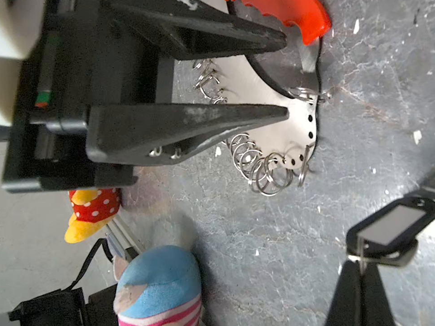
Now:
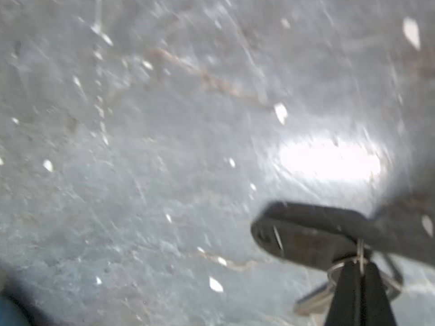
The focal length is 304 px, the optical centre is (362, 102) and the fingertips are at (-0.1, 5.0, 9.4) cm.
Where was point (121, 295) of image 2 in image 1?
[270, 268]
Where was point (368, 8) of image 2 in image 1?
out of view
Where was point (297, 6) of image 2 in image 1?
out of view
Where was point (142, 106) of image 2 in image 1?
[319, 123]
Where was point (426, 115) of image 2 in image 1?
out of view
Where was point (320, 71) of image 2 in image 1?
out of view
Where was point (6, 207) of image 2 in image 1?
[213, 186]
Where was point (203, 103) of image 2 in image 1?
[361, 124]
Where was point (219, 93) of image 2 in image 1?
[374, 118]
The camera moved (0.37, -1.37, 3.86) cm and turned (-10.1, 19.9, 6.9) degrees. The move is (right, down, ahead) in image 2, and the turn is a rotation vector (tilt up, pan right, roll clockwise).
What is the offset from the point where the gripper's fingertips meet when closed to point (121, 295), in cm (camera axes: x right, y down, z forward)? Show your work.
Same point in image 1: (270, 268)
Lens distortion: small
Without the rotation = (270, 268) rotated by (10.1, -19.9, -6.9) degrees = (172, 242)
Disparity in y = 242 - 295 = -53 px
Pixels from centre = 242 - 102 = 140 px
Depth = (focal length · move down - pixels from centre · move ahead) / disparity = (304 · (-1.37) - 140 · 3.86) / (-53) = (-416.48 - 540.4) / (-53) = -956.88 / (-53) = 18.1 cm
Right of the camera ≈ -14.3 cm
Down from the camera ≈ 10.8 cm
From the fingertips = (right, down, depth) - fingertips = (-14.3, 10.8, 18.1) - (-0.1, 5.0, 9.4) = (-14.2, 5.8, 8.7) cm
Between the fingers? no
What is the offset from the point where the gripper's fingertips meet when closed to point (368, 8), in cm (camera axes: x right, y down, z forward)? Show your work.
Same point in image 1: out of view, so can't triangulate
Depth by eye ≈ 8.3 cm
Right of the camera ≈ 0.2 cm
Down from the camera ≈ -2.4 cm
From the fingertips = (right, down, depth) - fingertips = (0.2, -2.4, 8.3) - (-0.1, 5.0, 9.4) = (0.3, -7.4, -1.1) cm
Between the fingers? no
